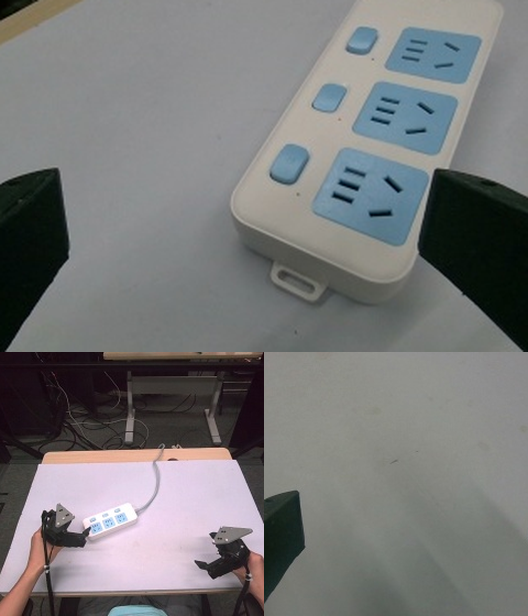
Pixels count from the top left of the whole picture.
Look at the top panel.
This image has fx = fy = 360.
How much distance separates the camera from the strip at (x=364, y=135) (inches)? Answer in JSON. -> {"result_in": 6.0}
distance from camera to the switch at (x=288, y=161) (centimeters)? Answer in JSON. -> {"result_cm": 15.0}
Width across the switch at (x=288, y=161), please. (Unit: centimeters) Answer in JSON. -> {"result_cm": 1.2}
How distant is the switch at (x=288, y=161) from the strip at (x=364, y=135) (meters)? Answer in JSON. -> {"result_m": 0.034}
